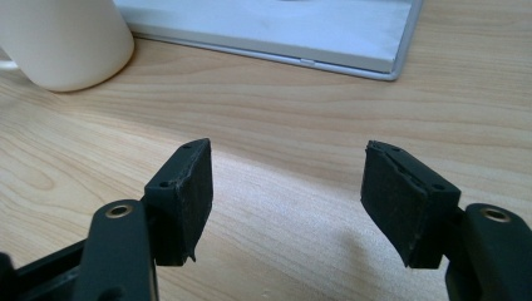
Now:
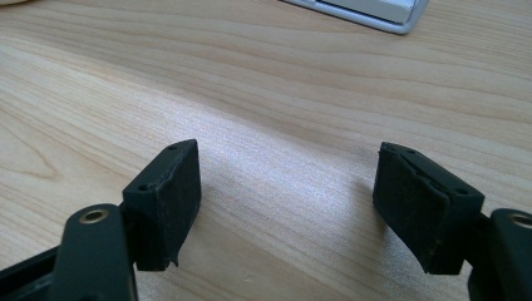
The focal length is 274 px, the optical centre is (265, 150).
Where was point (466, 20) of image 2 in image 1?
[449, 63]
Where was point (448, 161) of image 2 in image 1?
hidden
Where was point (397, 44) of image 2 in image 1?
[387, 89]
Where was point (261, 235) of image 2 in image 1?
[275, 257]
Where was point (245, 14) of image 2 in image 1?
[258, 77]
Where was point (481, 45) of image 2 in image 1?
[464, 83]
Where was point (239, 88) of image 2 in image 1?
[254, 137]
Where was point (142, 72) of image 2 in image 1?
[177, 130]
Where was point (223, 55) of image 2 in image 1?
[241, 112]
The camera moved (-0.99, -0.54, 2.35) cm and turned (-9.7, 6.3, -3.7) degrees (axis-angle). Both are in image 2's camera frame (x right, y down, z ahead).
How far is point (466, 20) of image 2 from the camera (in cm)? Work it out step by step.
Match in image 1: (449, 63)
Lens distortion: small
Without the rotation = (449, 63) rotated by (9.7, -6.3, 3.7) degrees = (425, 28)
Parallax in x = 425 - 466 = -41 px
Pixels from centre = 425 - 265 = 160 px
Depth = (focal length × move right - pixels from centre × move ahead) / parallax = (274 × (-0.99) - 160 × 2.35) / (-41) = (-271.26 - 376) / (-41) = -647.26 / (-41) = 15.8 cm
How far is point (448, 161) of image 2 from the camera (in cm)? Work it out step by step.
Match in image 1: hidden, so can't triangulate
Estimated depth ≈ 11.3 cm
